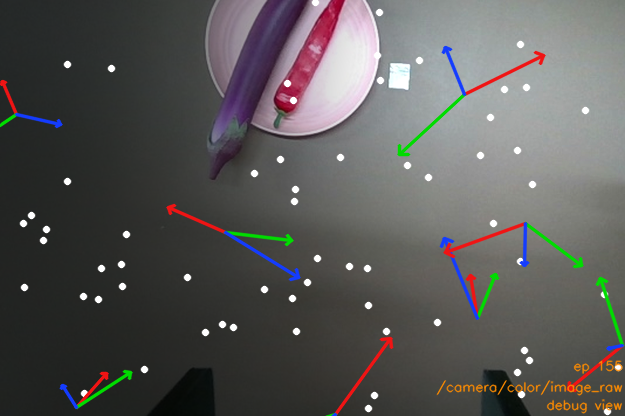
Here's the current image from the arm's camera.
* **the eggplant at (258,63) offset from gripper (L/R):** Left by 12.3 cm
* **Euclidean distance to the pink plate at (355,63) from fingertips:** 44.0 cm
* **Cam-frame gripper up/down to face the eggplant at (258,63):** Up
